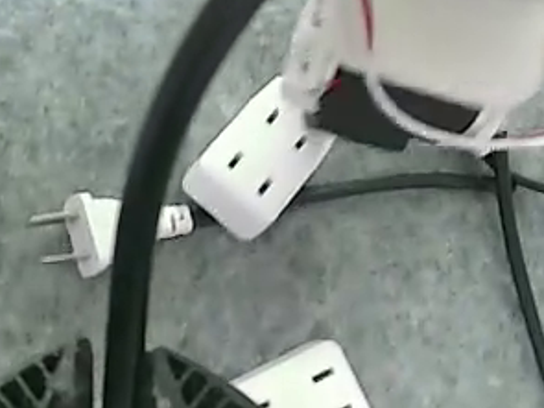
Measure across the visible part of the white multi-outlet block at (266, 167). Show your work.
Real size ≈ 3.0 cm
Edges: (223, 128), (296, 193)
Size in pixels = √((296 − 223)² + (193 − 128)²) = 98 px
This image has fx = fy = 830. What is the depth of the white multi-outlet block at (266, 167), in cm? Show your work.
Distance from the camera = focal length × real size / size in pixels = 830 × 3.0 / 98 = 25.4 cm
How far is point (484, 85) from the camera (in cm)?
16.8
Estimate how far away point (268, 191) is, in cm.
24.8
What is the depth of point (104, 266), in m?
0.246
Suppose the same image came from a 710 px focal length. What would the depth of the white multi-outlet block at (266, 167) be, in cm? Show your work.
Distance from the camera = focal length × real size / size in pixels = 710 × 3.0 / 98 = 21.7 cm
